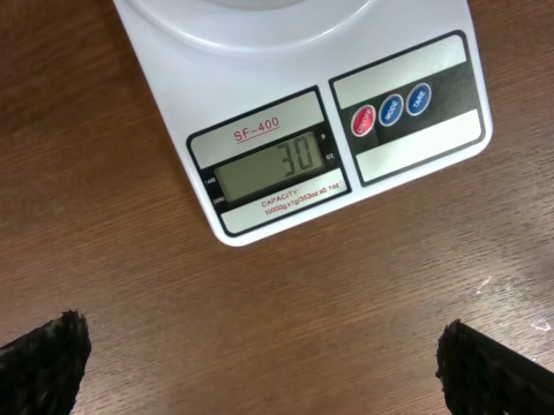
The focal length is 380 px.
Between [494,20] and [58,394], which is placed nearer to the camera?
[58,394]

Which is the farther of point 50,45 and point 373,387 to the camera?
point 373,387

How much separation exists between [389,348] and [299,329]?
5.6 centimetres

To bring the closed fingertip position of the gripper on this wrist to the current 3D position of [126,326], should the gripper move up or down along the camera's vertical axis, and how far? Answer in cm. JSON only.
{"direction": "down", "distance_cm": 3.5}

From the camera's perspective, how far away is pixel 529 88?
205 mm

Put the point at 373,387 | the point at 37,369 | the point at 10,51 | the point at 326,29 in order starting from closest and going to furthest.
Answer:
the point at 37,369
the point at 326,29
the point at 10,51
the point at 373,387

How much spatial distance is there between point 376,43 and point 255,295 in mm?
146

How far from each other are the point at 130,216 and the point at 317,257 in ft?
0.35

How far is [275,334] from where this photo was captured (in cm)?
21.9

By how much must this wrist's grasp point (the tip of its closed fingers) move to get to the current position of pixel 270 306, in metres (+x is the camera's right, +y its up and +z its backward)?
(-0.001, -0.023, -0.121)

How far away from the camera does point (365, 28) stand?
0.570 ft

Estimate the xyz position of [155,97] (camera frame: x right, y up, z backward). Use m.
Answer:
(-0.057, 0.052, -0.174)

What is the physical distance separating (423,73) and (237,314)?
161 mm

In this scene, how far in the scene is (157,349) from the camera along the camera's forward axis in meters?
0.22

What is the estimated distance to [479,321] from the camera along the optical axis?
0.732 ft

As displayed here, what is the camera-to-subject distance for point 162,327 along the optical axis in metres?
0.21

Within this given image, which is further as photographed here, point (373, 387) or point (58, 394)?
point (373, 387)

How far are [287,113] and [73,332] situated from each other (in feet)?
0.42

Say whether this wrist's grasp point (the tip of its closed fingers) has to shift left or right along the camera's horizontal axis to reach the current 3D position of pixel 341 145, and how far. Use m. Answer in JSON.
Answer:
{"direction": "right", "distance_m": 0.034}

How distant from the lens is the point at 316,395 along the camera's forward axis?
22.6 cm

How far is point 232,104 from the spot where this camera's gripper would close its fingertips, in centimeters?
11.8

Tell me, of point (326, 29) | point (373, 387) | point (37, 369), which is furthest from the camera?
point (373, 387)

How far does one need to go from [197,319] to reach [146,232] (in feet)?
0.19

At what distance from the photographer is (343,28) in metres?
0.17

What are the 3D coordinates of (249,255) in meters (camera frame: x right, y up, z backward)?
(-0.015, -0.027, -0.211)

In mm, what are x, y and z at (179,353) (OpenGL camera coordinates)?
(-57, -86, -218)

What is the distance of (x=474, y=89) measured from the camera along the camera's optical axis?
0.18 meters
